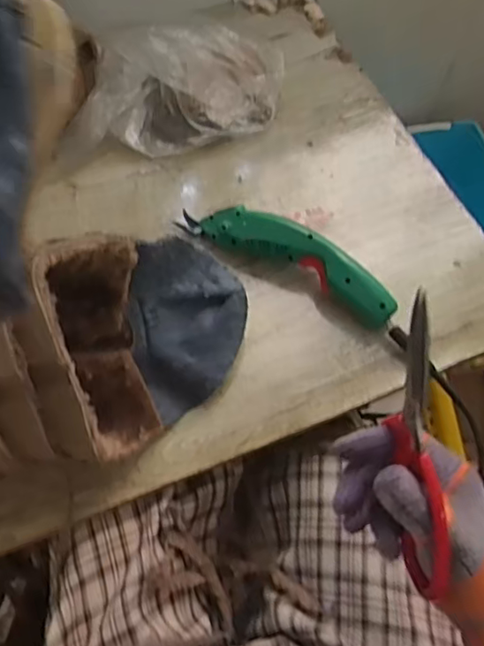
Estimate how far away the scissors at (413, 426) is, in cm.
34.0
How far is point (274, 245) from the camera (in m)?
0.57
